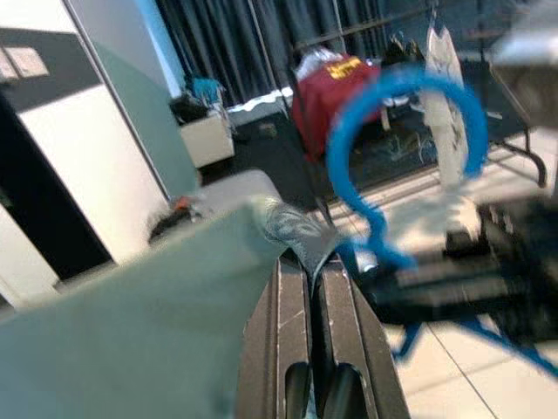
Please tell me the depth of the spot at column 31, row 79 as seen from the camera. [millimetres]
~1010 millimetres
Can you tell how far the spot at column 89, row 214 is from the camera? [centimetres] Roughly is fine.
~104 centimetres
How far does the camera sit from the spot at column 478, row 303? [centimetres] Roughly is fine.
~14 centimetres
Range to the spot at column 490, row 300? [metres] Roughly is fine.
~0.14 metres
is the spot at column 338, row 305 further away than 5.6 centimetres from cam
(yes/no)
yes
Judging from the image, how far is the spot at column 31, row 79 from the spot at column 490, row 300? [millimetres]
~1247 millimetres
